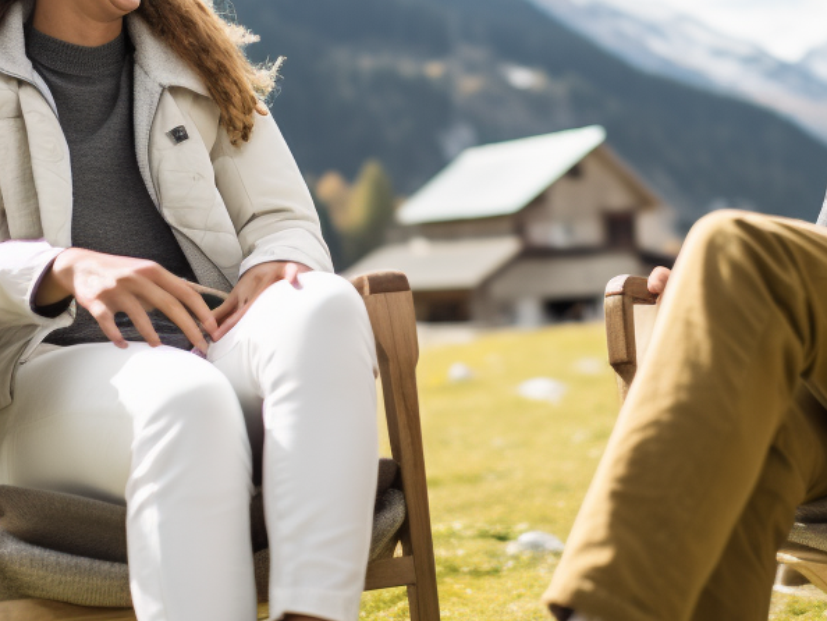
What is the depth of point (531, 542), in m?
5.03
